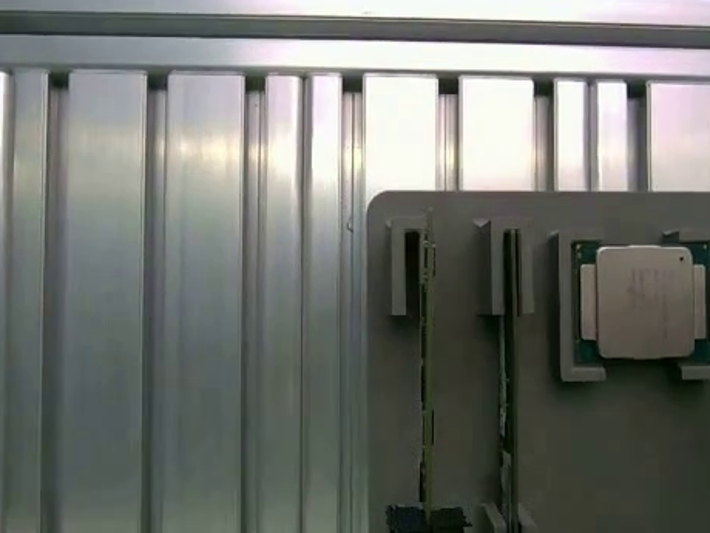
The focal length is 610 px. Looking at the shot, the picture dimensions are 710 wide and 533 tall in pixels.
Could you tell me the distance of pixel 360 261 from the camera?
250mm

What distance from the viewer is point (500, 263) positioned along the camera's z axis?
218mm

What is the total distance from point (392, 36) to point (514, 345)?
140mm

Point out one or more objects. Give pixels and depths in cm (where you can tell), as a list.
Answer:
- ram [428, 368]
- holder [630, 454]: 23.1 cm

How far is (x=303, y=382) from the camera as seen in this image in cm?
24.7

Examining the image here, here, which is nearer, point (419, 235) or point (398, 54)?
point (419, 235)

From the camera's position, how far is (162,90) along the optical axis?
0.860ft

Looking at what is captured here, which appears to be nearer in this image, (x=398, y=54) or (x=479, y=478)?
(x=479, y=478)

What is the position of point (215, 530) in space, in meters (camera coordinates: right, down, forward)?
(-0.056, 0.106, 0.242)

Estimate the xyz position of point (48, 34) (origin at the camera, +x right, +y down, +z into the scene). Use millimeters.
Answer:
(-126, -95, 263)

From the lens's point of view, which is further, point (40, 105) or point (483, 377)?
point (40, 105)

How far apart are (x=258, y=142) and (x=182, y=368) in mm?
97

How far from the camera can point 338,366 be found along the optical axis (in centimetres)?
24.7

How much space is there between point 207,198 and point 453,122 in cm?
10.6

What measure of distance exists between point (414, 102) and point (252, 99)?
0.07m

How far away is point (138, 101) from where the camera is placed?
0.842 ft

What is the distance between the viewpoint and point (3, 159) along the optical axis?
25.6 cm

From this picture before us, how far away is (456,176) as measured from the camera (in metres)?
0.25
